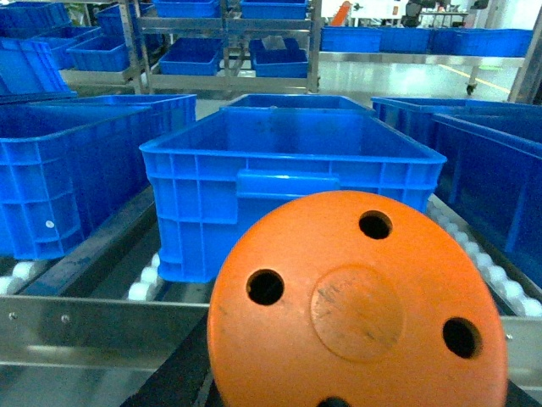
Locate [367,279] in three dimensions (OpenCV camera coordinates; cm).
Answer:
(2.0, 1.5, 7.4)

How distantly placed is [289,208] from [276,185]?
9.93 inches

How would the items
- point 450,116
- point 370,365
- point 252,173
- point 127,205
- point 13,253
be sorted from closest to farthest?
point 370,365 → point 252,173 → point 13,253 → point 127,205 → point 450,116

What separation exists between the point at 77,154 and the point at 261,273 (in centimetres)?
47.4

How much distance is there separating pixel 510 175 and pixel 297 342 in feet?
1.701

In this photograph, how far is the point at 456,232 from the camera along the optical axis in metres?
0.568

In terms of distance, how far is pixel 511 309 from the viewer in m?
0.401

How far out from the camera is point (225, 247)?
38.6cm

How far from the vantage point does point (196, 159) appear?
1.109 feet

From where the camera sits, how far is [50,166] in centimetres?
41.1

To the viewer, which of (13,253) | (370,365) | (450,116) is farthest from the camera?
(450,116)

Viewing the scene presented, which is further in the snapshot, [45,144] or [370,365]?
[45,144]

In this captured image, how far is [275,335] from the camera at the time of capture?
0.071 meters

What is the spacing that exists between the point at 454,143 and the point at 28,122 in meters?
0.910

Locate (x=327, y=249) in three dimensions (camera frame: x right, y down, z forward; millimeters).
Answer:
(12, 9, 79)

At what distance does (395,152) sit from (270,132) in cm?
31.4

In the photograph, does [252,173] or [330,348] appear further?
[252,173]

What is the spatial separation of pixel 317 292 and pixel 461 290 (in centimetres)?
3.1

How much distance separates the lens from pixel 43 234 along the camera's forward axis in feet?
1.418

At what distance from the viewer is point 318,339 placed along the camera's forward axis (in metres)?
0.070

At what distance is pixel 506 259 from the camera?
0.489 meters

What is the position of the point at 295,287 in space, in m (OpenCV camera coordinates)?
(0.004, 0.017, 0.075)

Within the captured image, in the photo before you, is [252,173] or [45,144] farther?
[45,144]
